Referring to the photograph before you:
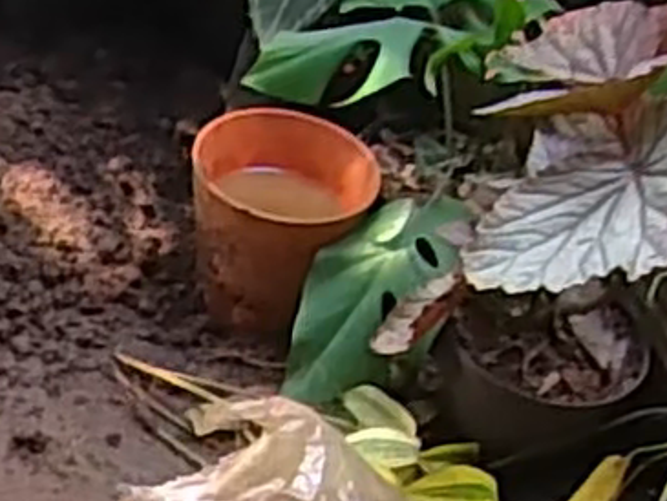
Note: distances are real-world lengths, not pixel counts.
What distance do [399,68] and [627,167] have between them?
0.21m

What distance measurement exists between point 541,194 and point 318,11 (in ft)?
1.24

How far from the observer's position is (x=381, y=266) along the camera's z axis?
39.11 inches

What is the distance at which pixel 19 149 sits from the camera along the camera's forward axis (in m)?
1.14

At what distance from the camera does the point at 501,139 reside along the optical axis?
1155 mm

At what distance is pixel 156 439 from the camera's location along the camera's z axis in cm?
96.4

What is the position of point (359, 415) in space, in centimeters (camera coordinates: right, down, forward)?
(2.0, 13.3, 99.7)

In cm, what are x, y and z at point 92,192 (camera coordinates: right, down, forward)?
(-22.8, -5.5, 114.9)

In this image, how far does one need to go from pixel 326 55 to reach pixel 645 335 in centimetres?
32.9

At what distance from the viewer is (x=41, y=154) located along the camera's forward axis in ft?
3.78

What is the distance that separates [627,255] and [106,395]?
44.9 centimetres

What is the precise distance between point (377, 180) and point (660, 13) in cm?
28.3

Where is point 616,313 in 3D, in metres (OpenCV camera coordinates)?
(0.221, 0.051, 1.008)

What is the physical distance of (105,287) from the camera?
107.7cm

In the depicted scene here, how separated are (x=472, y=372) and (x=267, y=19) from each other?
0.36 metres

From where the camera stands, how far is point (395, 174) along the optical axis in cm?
113.5

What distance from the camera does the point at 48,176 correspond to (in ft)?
3.73

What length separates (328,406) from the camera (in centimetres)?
100.8
